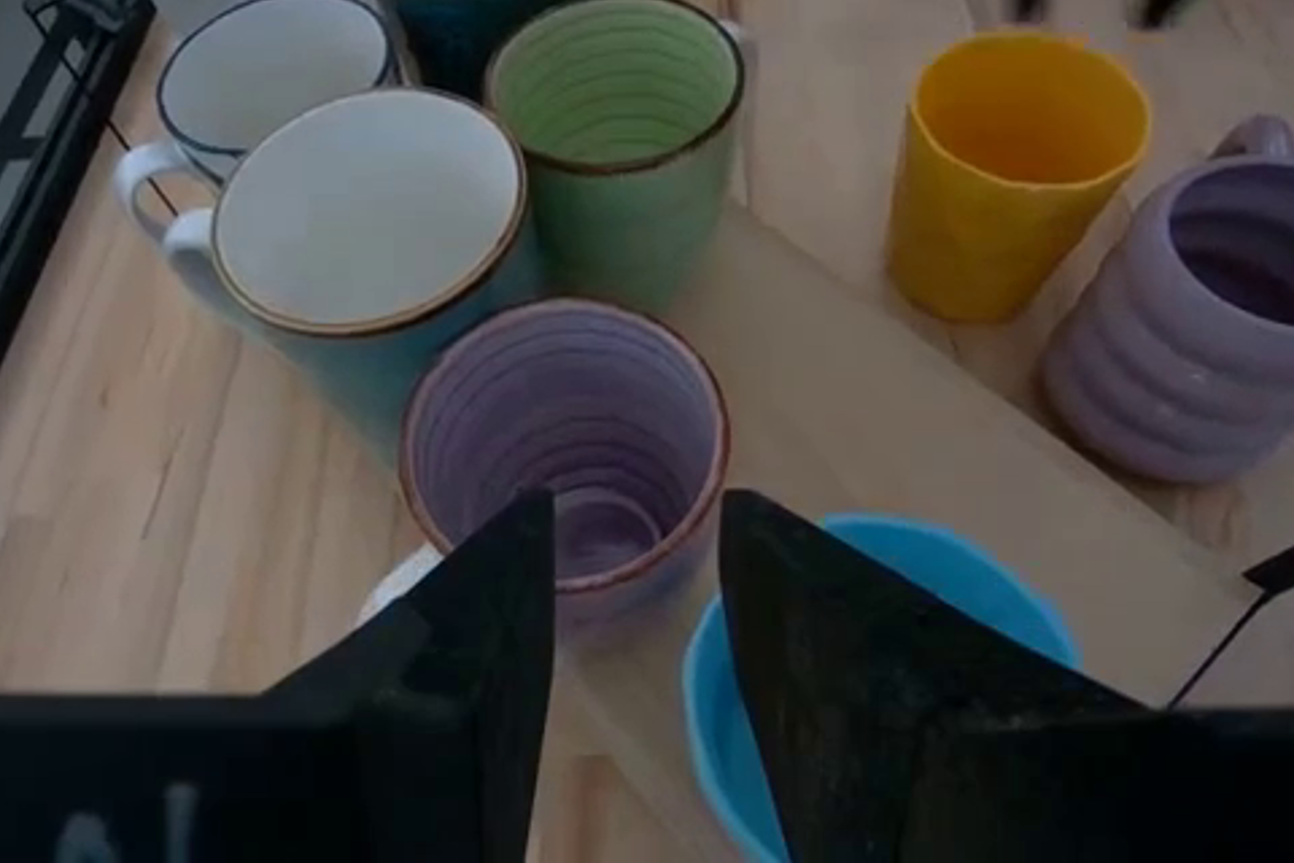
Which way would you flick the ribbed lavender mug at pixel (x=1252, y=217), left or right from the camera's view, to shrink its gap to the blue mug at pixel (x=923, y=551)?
Left.
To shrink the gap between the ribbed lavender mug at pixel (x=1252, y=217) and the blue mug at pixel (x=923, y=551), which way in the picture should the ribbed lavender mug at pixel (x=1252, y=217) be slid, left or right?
Left.
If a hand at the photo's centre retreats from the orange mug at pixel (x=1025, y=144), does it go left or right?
Left.
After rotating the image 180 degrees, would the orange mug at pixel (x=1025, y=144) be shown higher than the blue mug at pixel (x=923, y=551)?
No.
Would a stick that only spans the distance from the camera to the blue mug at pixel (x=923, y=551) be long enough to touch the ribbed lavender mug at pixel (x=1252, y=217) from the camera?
No.
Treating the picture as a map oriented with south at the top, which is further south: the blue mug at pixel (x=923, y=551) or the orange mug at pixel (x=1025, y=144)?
The orange mug.
